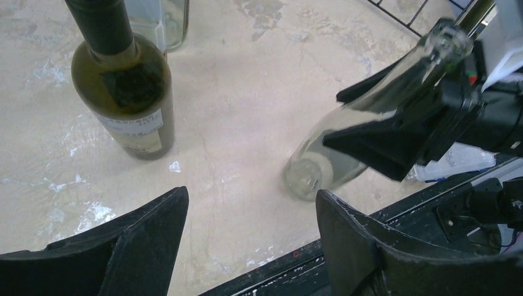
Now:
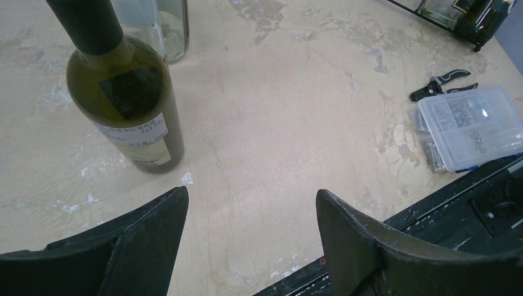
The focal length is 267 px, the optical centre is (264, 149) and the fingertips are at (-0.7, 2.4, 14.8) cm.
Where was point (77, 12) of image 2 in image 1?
[95, 19]
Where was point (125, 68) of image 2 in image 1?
[130, 67]
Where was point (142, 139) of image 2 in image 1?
[138, 130]
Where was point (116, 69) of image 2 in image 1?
[122, 68]
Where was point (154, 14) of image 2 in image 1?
[160, 13]
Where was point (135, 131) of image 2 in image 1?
[133, 124]
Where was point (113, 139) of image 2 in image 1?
[111, 128]
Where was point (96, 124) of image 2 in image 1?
[96, 114]
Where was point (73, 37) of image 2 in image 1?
[86, 36]
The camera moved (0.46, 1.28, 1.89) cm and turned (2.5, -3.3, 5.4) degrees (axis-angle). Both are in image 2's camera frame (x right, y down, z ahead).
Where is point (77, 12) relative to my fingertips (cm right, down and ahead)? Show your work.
Match in image 1: (95, 19)
Lens distortion: small
With the camera's turn undone = (95, 19) rotated by (-2.5, 3.3, -5.4) degrees = (108, 52)
Shift in y = 52 - 12 = 40 px
Pixels from centre = 52 - 149 = -97 px
Depth = (focal length · move down - pixels from centre · move ahead) / shift = (267 · 1.28 - (-97) · 1.89) / 40 = (341.76 - (-183.33)) / 40 = 525.09 / 40 = 13.1 cm
Right of the camera = (x - centre x) · depth / focal length = (77 - 264) · 13.1 / 267 = -9.2 cm
Down from the camera = (y - centre y) · depth / focal length = (12 - 149) · 13.1 / 267 = -6.7 cm
Offset = (right, down, depth) - fingertips = (-9.2, -6.7, 13.1) - (-0.7, 2.4, 14.8) = (-8.5, -9.1, -1.7) cm
Would the fingertips close on that exact spot? no
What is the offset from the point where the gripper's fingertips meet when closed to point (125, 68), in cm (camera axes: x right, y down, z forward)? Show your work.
Match in image 1: (130, 67)
Lens distortion: small
With the camera's turn undone = (130, 67) rotated by (-2.5, 3.3, -5.4) degrees = (144, 93)
Shift in y = 93 - 68 = 25 px
Pixels from centre = 93 - 149 = -56 px
Depth = (focal length · move down - pixels from centre · move ahead) / shift = (267 · 1.28 - (-56) · 1.89) / 25 = (341.76 - (-105.84)) / 25 = 447.6 / 25 = 17.9 cm
Right of the camera = (x - centre x) · depth / focal length = (125 - 264) · 17.9 / 267 = -9.3 cm
Down from the camera = (y - centre y) · depth / focal length = (68 - 149) · 17.9 / 267 = -5.4 cm
Offset = (right, down, depth) - fingertips = (-9.3, -5.4, 17.9) - (-0.7, 2.4, 14.8) = (-8.6, -7.8, 3.1) cm
Would the fingertips close on that exact spot? no
